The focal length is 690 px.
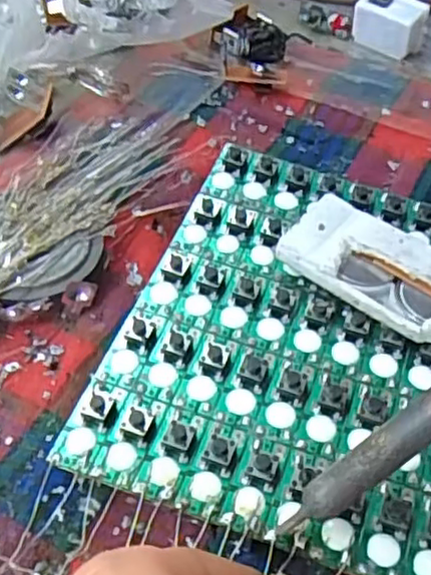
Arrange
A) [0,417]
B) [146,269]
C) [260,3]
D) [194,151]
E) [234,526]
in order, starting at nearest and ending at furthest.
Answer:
[234,526] → [0,417] → [146,269] → [194,151] → [260,3]

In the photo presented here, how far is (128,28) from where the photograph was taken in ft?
0.77

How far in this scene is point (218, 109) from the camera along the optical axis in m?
0.24

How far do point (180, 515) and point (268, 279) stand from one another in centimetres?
6.7

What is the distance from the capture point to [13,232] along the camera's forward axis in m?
0.18

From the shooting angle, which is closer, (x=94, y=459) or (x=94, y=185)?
(x=94, y=459)

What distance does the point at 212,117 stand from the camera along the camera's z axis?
241 millimetres

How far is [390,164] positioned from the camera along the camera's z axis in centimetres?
23.0

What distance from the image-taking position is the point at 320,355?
163 mm

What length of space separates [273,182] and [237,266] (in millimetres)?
33

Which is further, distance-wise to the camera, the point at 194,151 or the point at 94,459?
the point at 194,151

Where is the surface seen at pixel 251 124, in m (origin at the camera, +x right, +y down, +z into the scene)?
(0.012, -0.055, 0.239)

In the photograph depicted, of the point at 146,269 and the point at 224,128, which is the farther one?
the point at 224,128

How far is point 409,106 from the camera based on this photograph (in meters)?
0.25

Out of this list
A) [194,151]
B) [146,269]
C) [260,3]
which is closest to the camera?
[146,269]

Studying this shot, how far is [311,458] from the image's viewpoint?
0.479 feet

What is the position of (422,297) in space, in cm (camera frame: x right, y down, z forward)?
(4.9, 0.2, 16.2)

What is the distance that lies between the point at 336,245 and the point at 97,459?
7.6 cm

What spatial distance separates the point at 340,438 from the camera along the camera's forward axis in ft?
0.49

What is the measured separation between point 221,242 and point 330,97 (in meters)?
0.09

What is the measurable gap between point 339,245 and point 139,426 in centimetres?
6.6

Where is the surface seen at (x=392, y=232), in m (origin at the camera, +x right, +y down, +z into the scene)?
(0.045, -0.014, 0.174)
